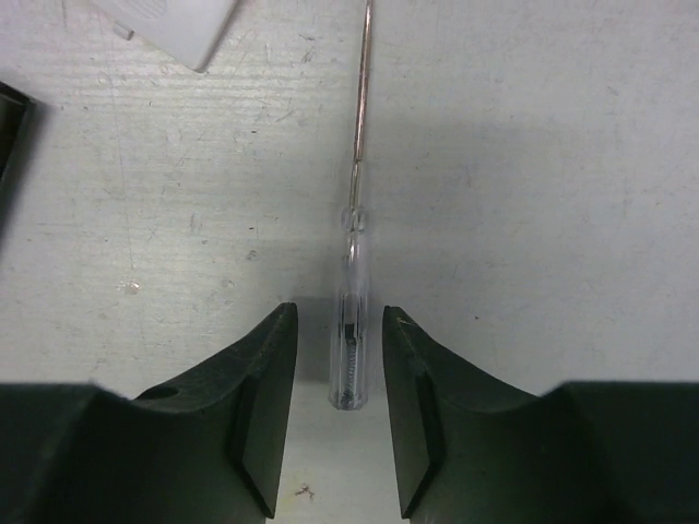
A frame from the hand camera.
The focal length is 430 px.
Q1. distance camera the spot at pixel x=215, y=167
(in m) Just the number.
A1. 0.138

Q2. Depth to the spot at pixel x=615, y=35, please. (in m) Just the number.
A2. 0.135

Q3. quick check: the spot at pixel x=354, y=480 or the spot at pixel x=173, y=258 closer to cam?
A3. spot at pixel x=173, y=258

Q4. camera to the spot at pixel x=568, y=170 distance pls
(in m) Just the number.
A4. 0.146

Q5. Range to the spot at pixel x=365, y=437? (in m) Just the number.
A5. 0.170

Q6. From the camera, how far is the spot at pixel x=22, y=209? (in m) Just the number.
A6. 0.138

